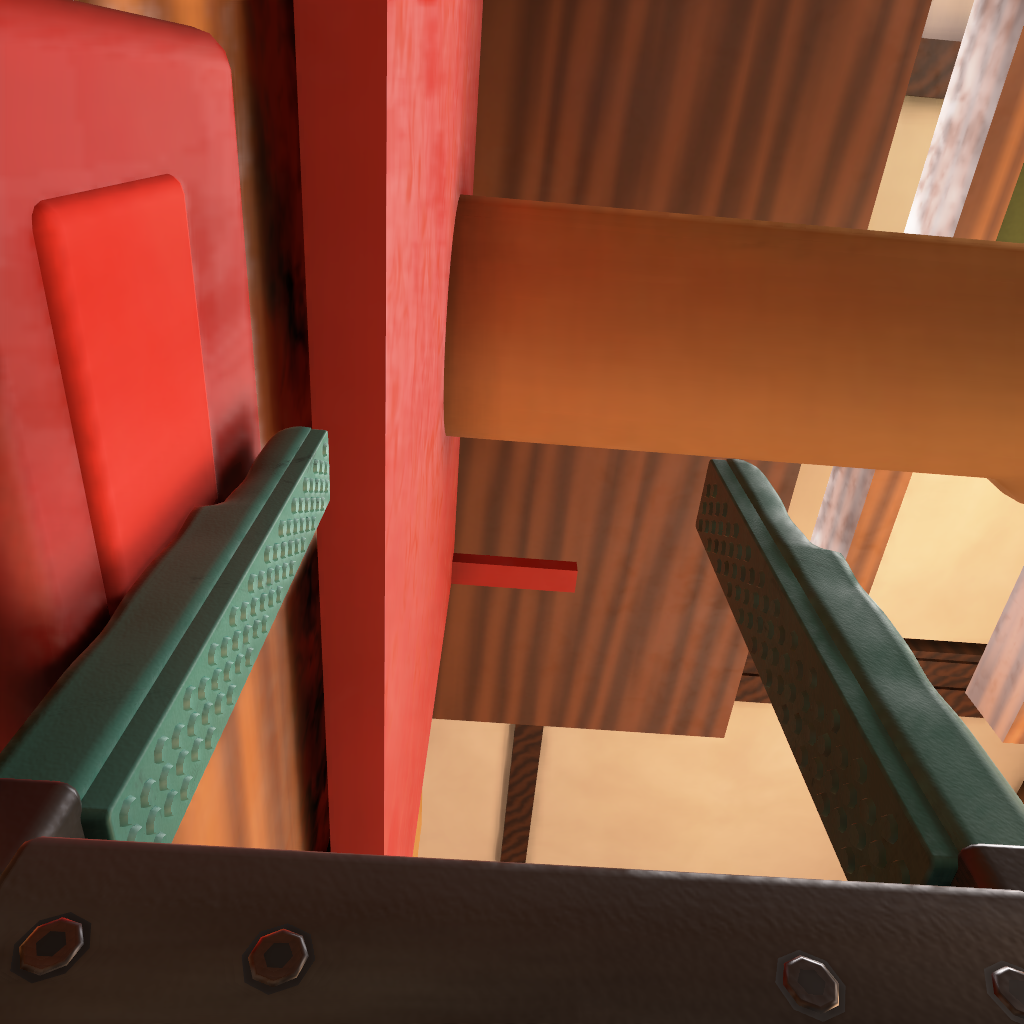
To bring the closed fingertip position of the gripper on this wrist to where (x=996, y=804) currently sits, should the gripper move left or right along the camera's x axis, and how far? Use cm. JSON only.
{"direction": "right", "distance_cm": 5.1}

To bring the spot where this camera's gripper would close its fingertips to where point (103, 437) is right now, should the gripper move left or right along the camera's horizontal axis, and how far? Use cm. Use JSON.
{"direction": "left", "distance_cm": 5.2}

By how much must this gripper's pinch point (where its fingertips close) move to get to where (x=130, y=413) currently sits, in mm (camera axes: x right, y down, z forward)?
(-52, -6, -64)

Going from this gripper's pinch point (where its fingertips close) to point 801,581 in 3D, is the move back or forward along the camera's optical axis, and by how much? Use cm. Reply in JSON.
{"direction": "back", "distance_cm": 4.6}

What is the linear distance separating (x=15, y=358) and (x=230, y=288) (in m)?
0.07

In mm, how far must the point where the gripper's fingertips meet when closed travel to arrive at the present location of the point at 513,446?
851

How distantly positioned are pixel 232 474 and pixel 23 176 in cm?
7.7

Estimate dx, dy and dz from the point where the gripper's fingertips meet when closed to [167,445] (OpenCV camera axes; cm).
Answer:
(-5.3, -0.3, -5.2)

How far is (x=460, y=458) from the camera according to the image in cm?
102.5

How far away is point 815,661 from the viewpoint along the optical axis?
4.22 inches

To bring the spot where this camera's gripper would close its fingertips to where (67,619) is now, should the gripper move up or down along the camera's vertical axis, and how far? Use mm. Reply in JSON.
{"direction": "down", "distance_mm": 20}

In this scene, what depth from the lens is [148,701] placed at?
0.289 feet

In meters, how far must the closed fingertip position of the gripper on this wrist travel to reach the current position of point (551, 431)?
0.40

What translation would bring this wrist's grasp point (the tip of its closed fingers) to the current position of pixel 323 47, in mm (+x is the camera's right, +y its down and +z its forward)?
(-53, -120, 44)

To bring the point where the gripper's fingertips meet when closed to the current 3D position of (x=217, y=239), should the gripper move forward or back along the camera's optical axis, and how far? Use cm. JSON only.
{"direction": "back", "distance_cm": 3.3}

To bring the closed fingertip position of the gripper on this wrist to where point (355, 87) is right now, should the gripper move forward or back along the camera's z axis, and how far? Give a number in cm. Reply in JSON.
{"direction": "forward", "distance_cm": 4.8}

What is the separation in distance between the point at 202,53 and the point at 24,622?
93mm

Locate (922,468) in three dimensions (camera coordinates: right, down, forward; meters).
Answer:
(0.314, -0.033, 0.591)

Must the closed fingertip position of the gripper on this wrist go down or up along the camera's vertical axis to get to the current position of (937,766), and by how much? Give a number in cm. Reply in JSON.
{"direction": "down", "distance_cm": 3.6}

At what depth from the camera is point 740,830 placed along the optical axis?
2.14 meters
